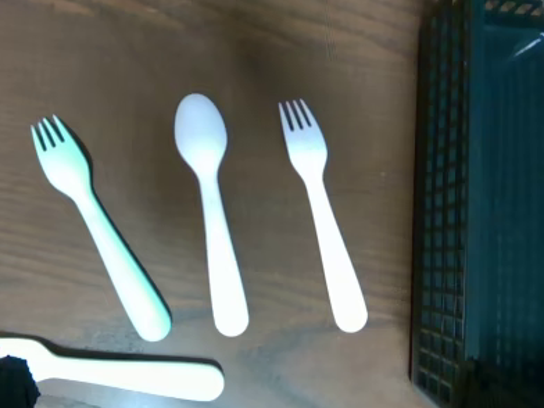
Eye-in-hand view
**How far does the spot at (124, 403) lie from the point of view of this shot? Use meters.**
Approximately 0.270 meters.

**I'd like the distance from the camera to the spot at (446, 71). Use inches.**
Its depth is about 11.4 inches.

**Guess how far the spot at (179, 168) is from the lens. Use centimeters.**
Close to 29.5 centimeters.

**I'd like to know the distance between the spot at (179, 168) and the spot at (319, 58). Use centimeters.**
They're about 12.5 centimeters apart.

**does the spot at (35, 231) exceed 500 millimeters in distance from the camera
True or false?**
False

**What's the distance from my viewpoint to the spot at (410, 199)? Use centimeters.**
It's about 32.0 centimeters away.

